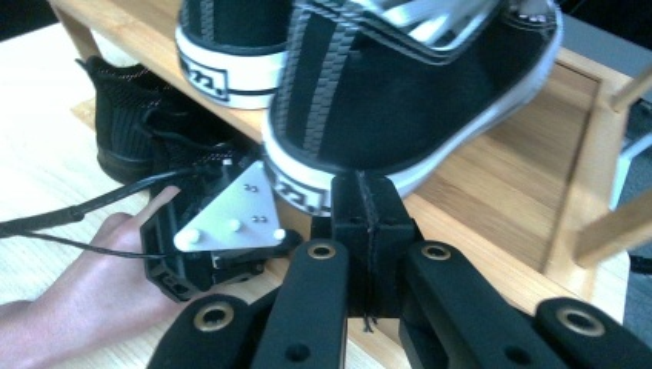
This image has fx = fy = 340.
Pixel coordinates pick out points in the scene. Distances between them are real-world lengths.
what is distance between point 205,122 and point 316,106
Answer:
approx. 7.3 in
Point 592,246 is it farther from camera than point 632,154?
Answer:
no
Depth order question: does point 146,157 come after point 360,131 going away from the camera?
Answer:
yes
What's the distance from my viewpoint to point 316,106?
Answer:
approx. 5.0 in
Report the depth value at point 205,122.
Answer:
approx. 11.1 in
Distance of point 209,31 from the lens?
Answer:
approx. 5.6 in
